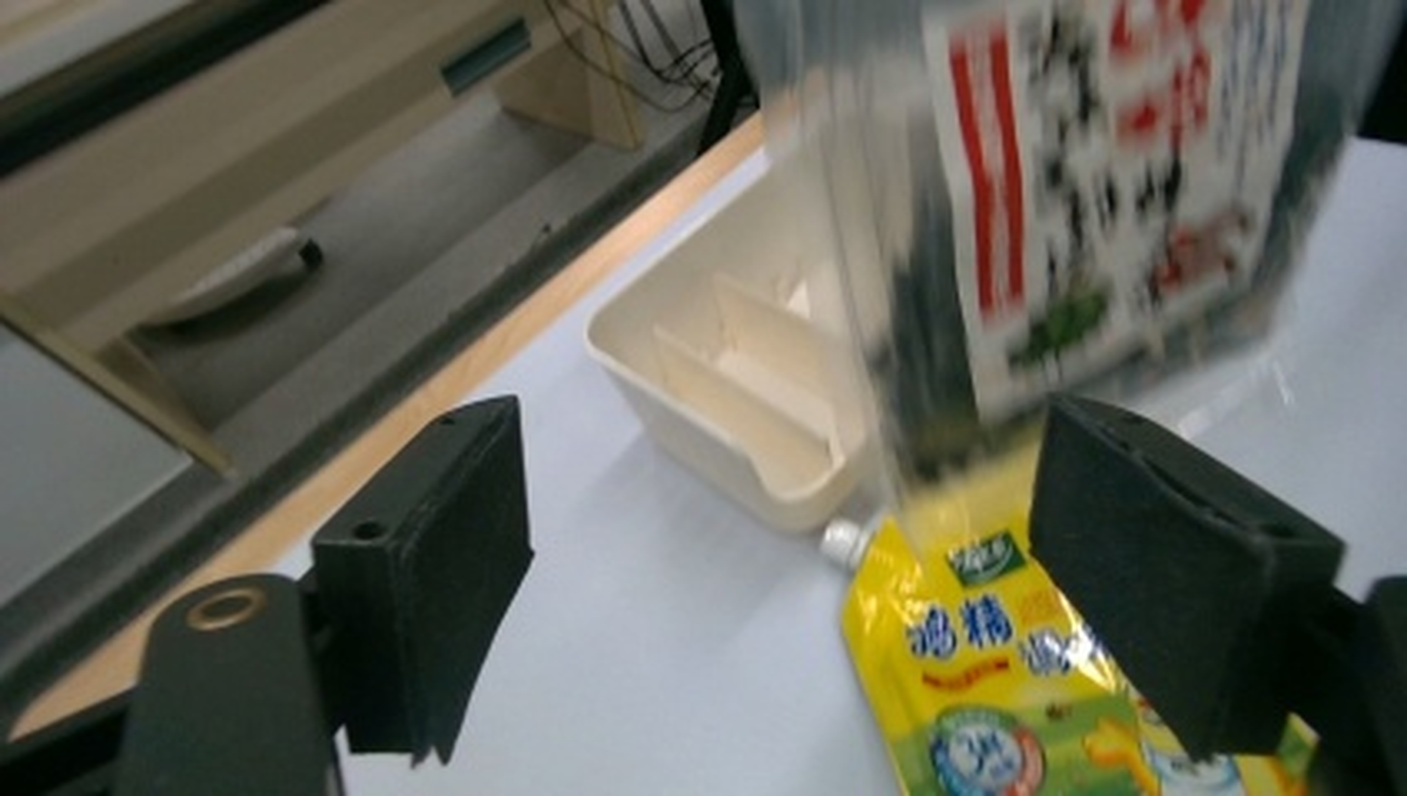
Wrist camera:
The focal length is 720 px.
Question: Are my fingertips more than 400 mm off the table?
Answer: No.

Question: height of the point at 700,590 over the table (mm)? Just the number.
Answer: 0

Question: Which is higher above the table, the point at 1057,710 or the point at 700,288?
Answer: point at 700,288

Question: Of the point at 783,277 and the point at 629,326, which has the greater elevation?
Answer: point at 629,326

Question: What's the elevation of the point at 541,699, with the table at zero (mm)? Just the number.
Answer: 0

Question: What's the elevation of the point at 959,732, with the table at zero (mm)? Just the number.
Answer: 21

